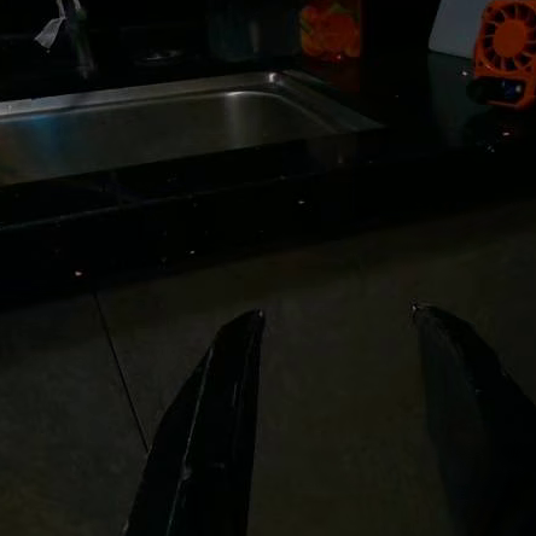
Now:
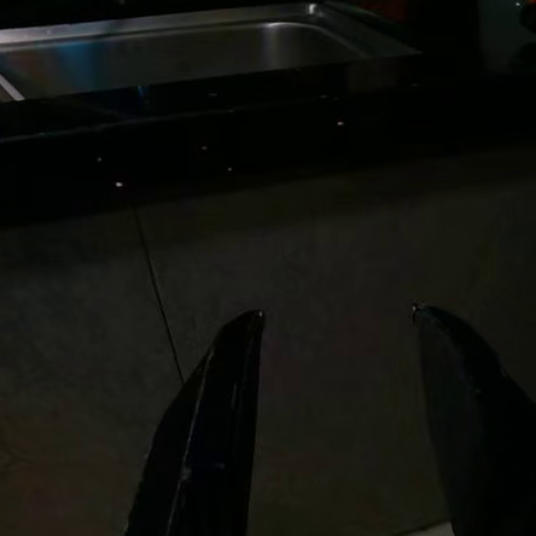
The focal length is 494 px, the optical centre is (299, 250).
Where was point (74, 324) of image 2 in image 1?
[32, 415]
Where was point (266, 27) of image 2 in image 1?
[227, 96]
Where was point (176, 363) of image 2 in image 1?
[143, 447]
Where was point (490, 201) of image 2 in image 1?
[453, 264]
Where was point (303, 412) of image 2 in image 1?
[279, 486]
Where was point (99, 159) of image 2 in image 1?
[57, 250]
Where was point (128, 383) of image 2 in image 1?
[92, 472]
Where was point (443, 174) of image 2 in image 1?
[405, 241]
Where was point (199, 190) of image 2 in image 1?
[162, 271]
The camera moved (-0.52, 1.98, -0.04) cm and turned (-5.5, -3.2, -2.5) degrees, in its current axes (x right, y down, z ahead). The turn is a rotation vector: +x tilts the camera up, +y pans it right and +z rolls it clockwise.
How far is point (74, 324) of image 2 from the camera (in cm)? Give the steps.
Match in image 1: (32, 415)
Lens distortion: small
With the camera's turn undone = (32, 415) rotated by (5.5, 3.2, 2.5) degrees = (67, 350)
Disparity in y = 350 - 324 = 26 px
Pixels from centre = 350 - 250 = 100 px
Depth = (focal length × move down - pixels from centre × move ahead) / disparity = (494 × 1.98 - 100 × (-0.04)) / 26 = (978.12 - (-4)) / 26 = 982.12 / 26 = 37.8 cm
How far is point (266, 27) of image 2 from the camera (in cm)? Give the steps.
Match in image 1: (227, 96)
Lens distortion: small
With the camera's turn undone = (227, 96) rotated by (5.5, 3.2, 2.5) degrees = (261, 41)
Disparity in y = 41 - 27 = 14 px
Pixels from centre = 41 - 250 = -209 px
Depth = (focal length × move down - pixels from centre × move ahead) / disparity = (494 × 1.98 - (-209) × (-0.04)) / 14 = (978.12 - 8.36) / 14 = 969.76 / 14 = 69.3 cm
